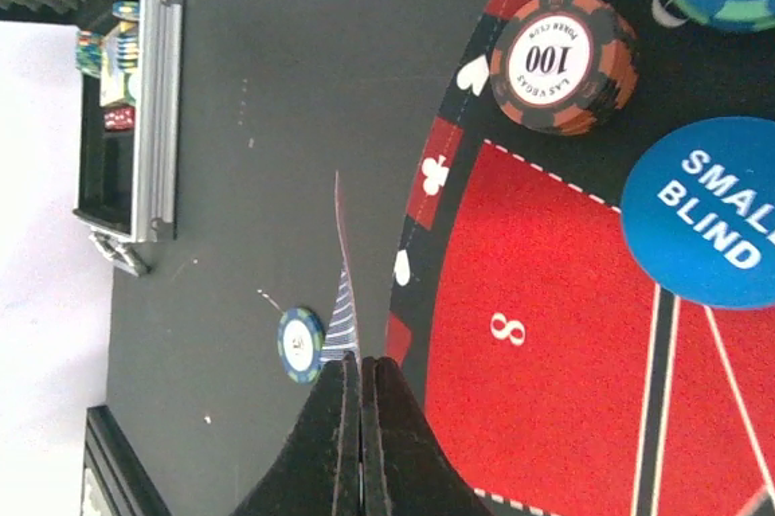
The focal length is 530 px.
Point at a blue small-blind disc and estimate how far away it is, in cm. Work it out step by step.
Position in the image: (712, 208)
Edge pixels: (699, 121), (699, 303)
Size in the image = 303 - 121 = 182 px
Physical size ≈ 4.7 cm
Distance = focal length * physical size / size in the image = 530 * 4.7 / 182 = 13.7 cm
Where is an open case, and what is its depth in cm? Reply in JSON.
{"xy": [161, 108], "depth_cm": 41.2}
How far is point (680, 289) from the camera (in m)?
0.138
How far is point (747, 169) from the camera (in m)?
0.126
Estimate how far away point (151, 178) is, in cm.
40.9
